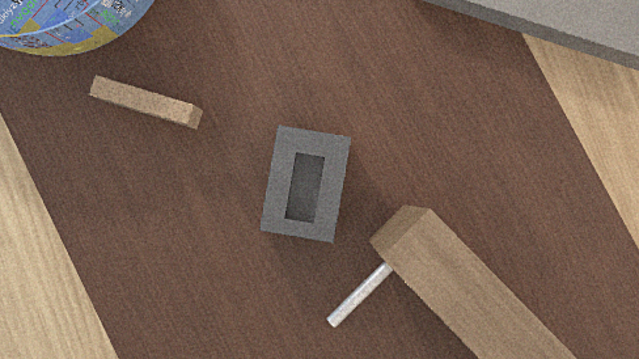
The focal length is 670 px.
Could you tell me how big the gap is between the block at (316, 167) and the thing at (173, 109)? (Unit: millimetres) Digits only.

62

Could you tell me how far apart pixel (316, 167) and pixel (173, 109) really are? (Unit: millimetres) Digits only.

109

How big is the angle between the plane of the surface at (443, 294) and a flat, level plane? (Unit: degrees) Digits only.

0

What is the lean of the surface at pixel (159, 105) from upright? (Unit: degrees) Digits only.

90

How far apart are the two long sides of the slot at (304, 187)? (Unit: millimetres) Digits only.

21

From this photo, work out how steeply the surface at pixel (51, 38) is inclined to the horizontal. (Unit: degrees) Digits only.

89

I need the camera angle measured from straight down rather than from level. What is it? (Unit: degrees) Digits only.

2

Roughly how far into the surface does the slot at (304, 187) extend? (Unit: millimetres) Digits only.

15

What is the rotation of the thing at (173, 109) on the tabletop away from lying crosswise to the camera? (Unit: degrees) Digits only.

17

